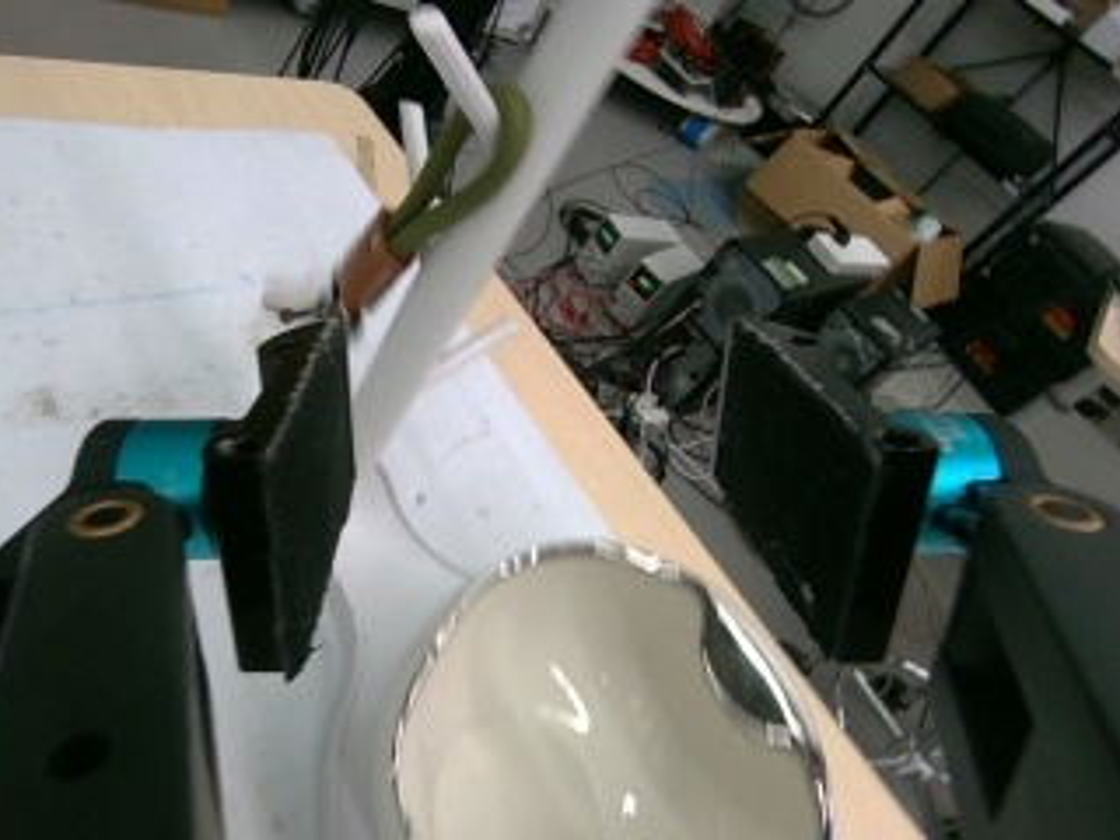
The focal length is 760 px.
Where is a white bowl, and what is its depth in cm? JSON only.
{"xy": [593, 712], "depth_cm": 27.4}
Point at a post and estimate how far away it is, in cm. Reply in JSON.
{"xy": [477, 218], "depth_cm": 20.9}
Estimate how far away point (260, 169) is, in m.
0.453
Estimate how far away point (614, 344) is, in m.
1.722
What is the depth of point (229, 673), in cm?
26.3
